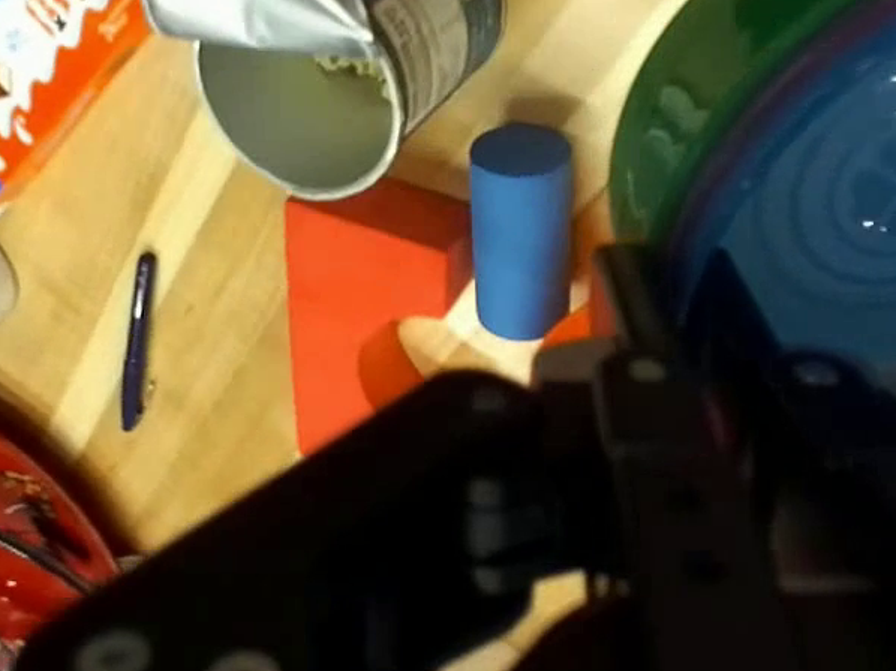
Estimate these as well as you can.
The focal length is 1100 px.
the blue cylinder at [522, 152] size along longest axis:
8.4 centimetres.
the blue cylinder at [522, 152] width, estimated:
3.6 centimetres.
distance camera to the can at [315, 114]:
38.2 centimetres.
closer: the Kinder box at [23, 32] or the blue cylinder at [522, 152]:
The blue cylinder.
